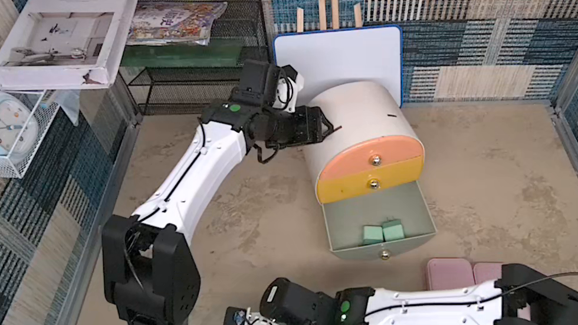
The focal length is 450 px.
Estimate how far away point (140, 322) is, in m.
0.540
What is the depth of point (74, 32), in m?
0.769
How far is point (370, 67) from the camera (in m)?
1.075
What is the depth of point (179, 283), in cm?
49.8
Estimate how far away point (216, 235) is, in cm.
99.4
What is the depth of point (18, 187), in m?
0.817
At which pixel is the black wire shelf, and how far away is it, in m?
(191, 45), 0.830 m
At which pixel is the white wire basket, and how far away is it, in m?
(3, 130), 0.666 m
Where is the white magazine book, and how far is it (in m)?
(69, 33), 0.764 m
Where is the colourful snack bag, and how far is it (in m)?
(180, 22), 0.854 m
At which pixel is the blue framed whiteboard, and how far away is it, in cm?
(373, 55), 106.9 cm
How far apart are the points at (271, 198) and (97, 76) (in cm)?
46.1
